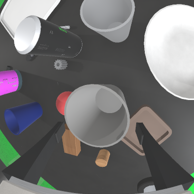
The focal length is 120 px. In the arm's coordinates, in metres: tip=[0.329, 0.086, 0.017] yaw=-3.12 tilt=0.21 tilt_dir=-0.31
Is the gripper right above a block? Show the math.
Block: pixel (70, 143)
Going straight down, the gripper lands at: (113, 102)
Error right in the picture ≈ -0.100 m
Error up in the picture ≈ -0.103 m
Picture right, in the arm's axes = (cos(yaw), sin(yaw)) = (cos(-3.12), sin(-3.12)) = (-1.000, -0.022)
Picture up, in the arm's axes = (-sin(yaw), cos(yaw)) = (0.022, -1.000)
Move = error right × picture right + error up × picture up = -0.100 × (-1.000, -0.022) + (-0.103) × (0.022, -1.000) = (0.098, 0.105) m
Target = tip + move = (0.329, 0.086) + (0.098, 0.105) = (0.427, 0.191) m
Length of the move = √(0.098² + 0.105²) = 0.144 m
Lined up (within 0.02 m)? 0.144 ≥ 0.02, so no
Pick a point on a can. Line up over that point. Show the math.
Can: pixel (45, 39)
Going straight down, the gripper lands at: (113, 102)
Error right in the picture ≈ -0.067 m
Error up in the picture ≈ 0.110 m
Picture right, in the arm's axes = (cos(yaw), sin(yaw)) = (cos(-3.12), sin(-3.12)) = (-1.000, -0.022)
Picture up, in the arm's axes = (-sin(yaw), cos(yaw)) = (0.022, -1.000)
Move = error right × picture right + error up × picture up = -0.067 × (-1.000, -0.022) + 0.110 × (0.022, -1.000) = (0.069, -0.109) m
Target = tip + move = (0.329, 0.086) + (0.069, -0.109) = (0.398, -0.023) m
Length of the move = √(0.069² + (-0.109)²) = 0.129 m
Lined up to begin with (within 0.02 m)? 0.129 ≥ 0.02, so no
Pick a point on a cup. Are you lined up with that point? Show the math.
Cup: pixel (97, 114)
Going straight down, the gripper lands at: (113, 102)
Error right in the picture ≈ -0.027 m
Error up in the picture ≈ -0.021 m
Picture right, in the arm's axes = (cos(yaw), sin(yaw)) = (cos(-3.12), sin(-3.12)) = (-1.000, -0.022)
Picture up, in the arm's axes = (-sin(yaw), cos(yaw)) = (0.022, -1.000)
Move = error right × picture right + error up × picture up = -0.027 × (-1.000, -0.022) + (-0.021) × (0.022, -1.000) = (0.027, 0.022) m
Target = tip + move = (0.329, 0.086) + (0.027, 0.022) = (0.356, 0.108) m
Length of the move = √(0.027² + 0.022²) = 0.035 m
Lined up (within 0.02 m)? 0.035 ≥ 0.02, so no
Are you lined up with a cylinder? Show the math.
Cylinder: pixel (102, 157)
Going straight down, the gripper lands at: (113, 102)
Error right in the picture ≈ -0.018 m
Error up in the picture ≈ -0.126 m
Picture right, in the arm's axes = (cos(yaw), sin(yaw)) = (cos(-3.12), sin(-3.12)) = (-1.000, -0.022)
Picture up, in the arm's axes = (-sin(yaw), cos(yaw)) = (0.022, -1.000)
Move = error right × picture right + error up × picture up = -0.018 × (-1.000, -0.022) + (-0.126) × (0.022, -1.000) = (0.015, 0.126) m
Target = tip + move = (0.329, 0.086) + (0.015, 0.126) = (0.344, 0.212) m
Length of the move = √(0.015² + 0.126²) = 0.127 m
Lined up (within 0.02 m)? 0.127 ≥ 0.02, so no
